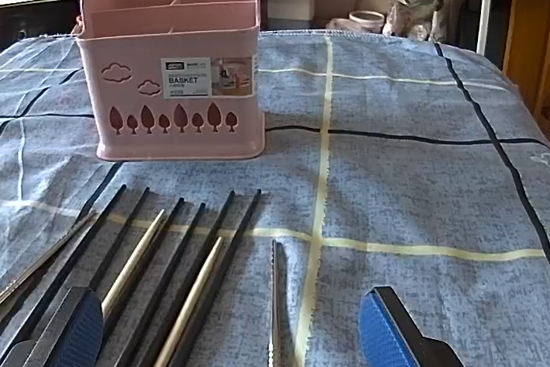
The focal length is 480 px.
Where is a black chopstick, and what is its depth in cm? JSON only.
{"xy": [181, 356], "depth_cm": 23.1}
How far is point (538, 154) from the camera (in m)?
0.368
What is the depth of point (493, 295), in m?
0.246
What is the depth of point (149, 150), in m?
0.409
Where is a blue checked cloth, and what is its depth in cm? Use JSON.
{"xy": [405, 167], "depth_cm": 36.7}
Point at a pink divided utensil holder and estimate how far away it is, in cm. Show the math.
Location: (168, 47)
Opposite edges: (85, 71), (256, 65)
Size in pixels = sqrt((256 - 85)^2 + (71 - 65)^2) = 171 px
Actual size ≈ 14.0 cm
Depth = focal length * actual size / size in pixels = 480 * 14.0 / 171 = 39.3 cm
